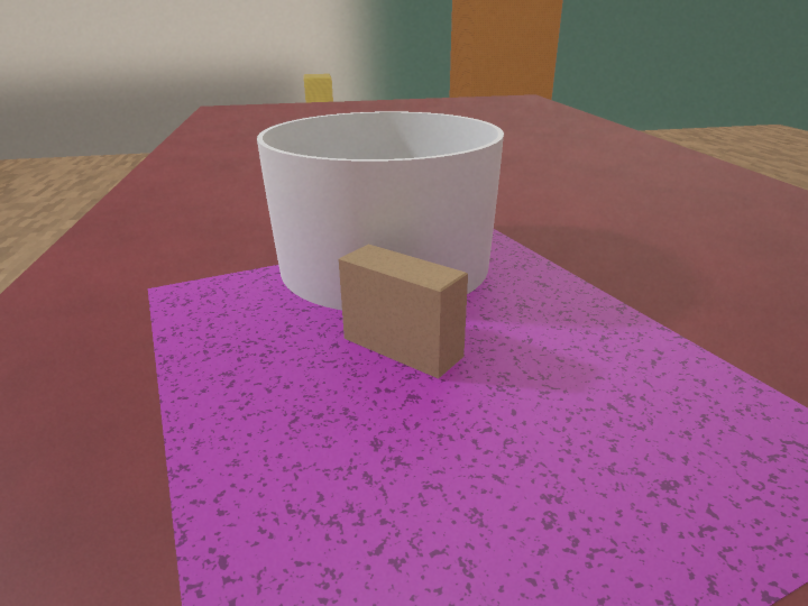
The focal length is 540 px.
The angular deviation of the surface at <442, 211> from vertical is 2 degrees.
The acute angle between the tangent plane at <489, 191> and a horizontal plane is 87 degrees.
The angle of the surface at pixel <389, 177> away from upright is 1 degree.
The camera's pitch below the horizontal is 28 degrees.
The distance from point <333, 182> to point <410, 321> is 8.1 cm.
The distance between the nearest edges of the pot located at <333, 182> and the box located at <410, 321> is 0.8 cm.
